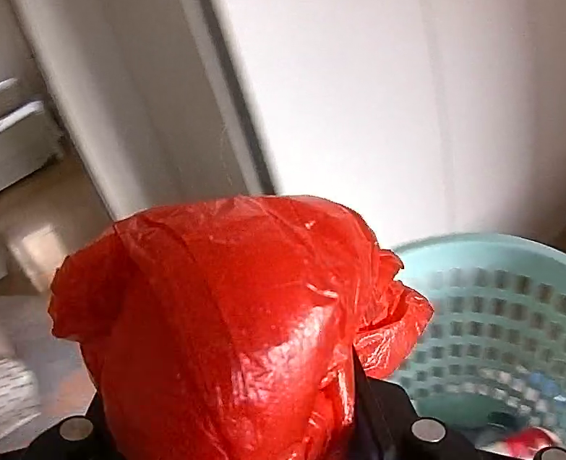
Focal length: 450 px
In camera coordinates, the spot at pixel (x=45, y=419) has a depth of 11.6in.
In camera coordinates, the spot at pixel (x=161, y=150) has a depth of 44.4in.
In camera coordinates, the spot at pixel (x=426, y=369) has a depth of 17.4in.
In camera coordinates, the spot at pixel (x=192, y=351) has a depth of 2.7in.
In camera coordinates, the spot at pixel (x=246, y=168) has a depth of 25.0in.
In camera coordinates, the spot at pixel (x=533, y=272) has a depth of 13.2in.
